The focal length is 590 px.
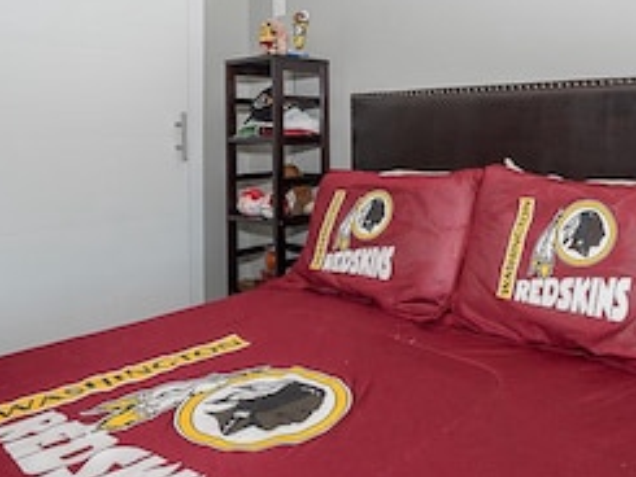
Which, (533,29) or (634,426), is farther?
(533,29)

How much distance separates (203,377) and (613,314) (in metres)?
0.89

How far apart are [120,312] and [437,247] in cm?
186

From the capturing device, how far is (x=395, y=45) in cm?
238

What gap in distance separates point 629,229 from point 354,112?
148 cm

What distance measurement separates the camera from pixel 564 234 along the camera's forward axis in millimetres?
1339

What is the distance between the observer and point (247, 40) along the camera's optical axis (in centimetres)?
320

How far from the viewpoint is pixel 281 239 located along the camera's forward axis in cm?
273

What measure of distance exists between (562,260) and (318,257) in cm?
82

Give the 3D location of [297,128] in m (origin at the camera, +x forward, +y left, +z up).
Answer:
(2.74, 0.07, 0.53)

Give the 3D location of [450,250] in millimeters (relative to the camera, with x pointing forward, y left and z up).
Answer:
(1613, -383, -24)

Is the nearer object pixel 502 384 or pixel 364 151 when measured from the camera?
pixel 502 384

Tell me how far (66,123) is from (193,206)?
72 centimetres

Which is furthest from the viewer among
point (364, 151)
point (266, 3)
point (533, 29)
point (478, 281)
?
point (266, 3)

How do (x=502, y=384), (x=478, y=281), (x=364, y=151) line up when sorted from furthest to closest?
(x=364, y=151), (x=478, y=281), (x=502, y=384)

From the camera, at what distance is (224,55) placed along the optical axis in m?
3.14

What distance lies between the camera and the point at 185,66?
301cm

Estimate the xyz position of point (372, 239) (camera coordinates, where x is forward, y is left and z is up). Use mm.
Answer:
(1763, -182, 9)

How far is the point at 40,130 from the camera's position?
2663mm

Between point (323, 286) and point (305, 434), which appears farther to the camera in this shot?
point (323, 286)

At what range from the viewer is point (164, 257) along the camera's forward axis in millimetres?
3122

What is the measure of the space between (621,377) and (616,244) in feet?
0.92

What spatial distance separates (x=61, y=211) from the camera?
2779 mm
